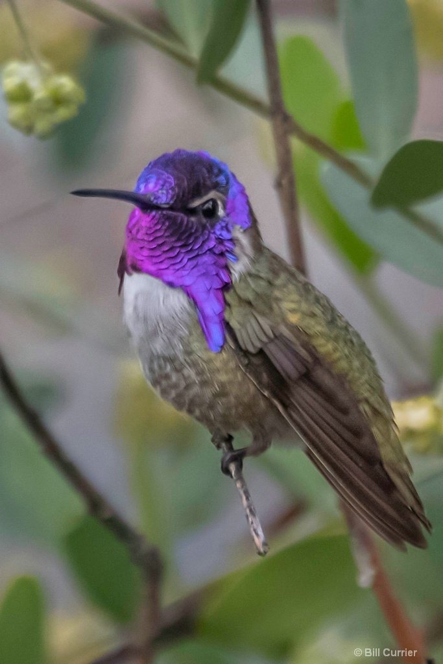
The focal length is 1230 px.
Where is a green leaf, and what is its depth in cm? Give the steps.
Position in the image: (281, 598)
Edge pixels: (202, 636), (353, 563)
Size in the image = √((353 − 202)² + (636 − 563)²) = 168 px
Actual size ≈ 2.7 cm
Depth = focal length × actual size ÷ size in the image = 1230 × 2.7 ÷ 168 = 19.8 cm
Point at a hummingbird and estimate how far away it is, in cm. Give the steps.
Position in the image: (255, 342)
Edge pixels: (135, 186), (421, 545)
Size in the image = √((421 − 135)² + (545 − 186)²) = 459 px
Actual size ≈ 6.6 cm
Depth = focal length × actual size ÷ size in the image = 1230 × 6.6 ÷ 459 = 17.7 cm
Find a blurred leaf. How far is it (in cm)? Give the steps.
Position in the image: (327, 127)
Edge pixels: (299, 35), (359, 270)
Size in the image = √((359 − 299)² + (270 − 35)²) = 243 px
Actual size ≈ 4.3 cm
Depth = focal length × actual size ÷ size in the image = 1230 × 4.3 ÷ 243 = 21.8 cm
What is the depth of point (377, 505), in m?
0.17
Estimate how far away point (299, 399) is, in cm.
17.5
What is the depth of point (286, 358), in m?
0.18
